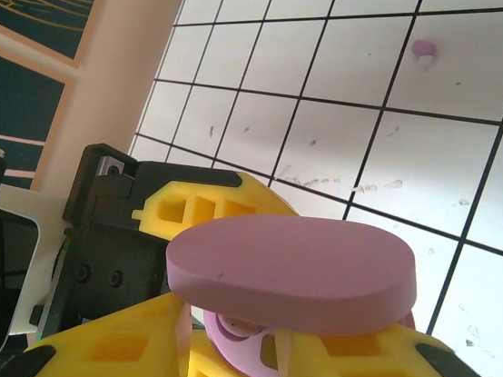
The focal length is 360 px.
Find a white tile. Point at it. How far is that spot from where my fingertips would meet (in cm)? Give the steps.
Where the fingertips would meet: at (233, 308), depth: about 9.3 cm
White tile: at (358, 49), depth: about 38.7 cm
Forward = object depth - fingertip depth = 38.7 - 9.3 = 29.4 cm
Right of the fingertips: about 14.2 cm
Down from the fingertips: about -17.2 cm
Total distance = sqrt(forward^2 + right^2 + down^2) = sqrt(29.4^2 + 14.2^2 + (-17.2)^2) = 36.9 cm
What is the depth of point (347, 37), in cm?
39.9
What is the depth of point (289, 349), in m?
0.073
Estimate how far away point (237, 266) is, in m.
0.078
